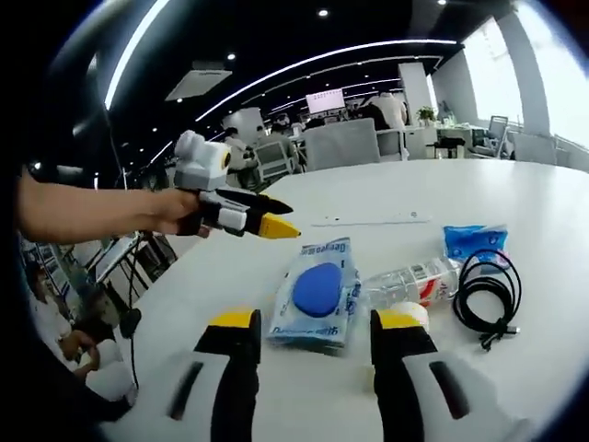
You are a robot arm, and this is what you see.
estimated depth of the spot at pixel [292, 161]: 288 cm
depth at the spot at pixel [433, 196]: 50 cm
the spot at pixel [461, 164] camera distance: 69 cm
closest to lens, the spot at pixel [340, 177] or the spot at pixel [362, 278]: the spot at pixel [362, 278]
